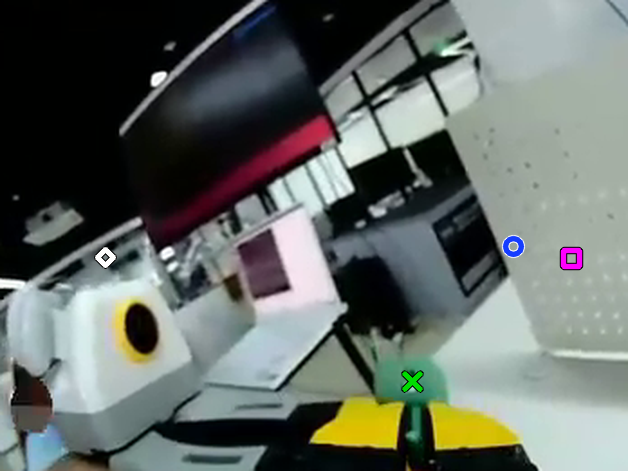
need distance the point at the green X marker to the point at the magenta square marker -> It comes to 0.36 m.
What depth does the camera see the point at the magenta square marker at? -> 0.37 m from the camera.
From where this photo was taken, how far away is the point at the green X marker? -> Somewhere near 0.12 m.
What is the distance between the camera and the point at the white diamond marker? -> Approximately 4.78 m.
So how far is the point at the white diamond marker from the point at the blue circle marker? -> Close to 5.41 m.
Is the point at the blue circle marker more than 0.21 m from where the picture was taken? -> yes
